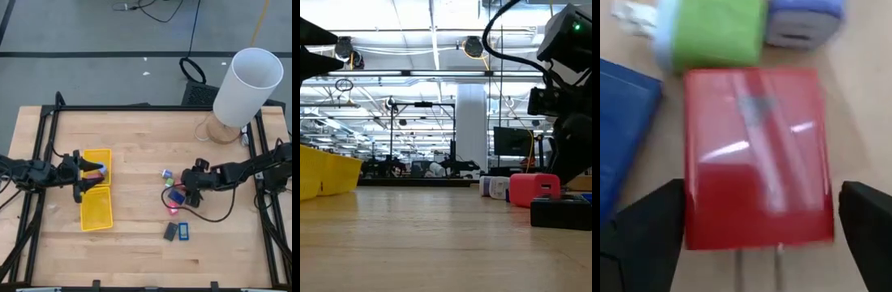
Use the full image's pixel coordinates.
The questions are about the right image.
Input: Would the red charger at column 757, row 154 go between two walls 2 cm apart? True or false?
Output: false
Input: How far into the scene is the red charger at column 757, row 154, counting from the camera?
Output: approx. 9.3 cm
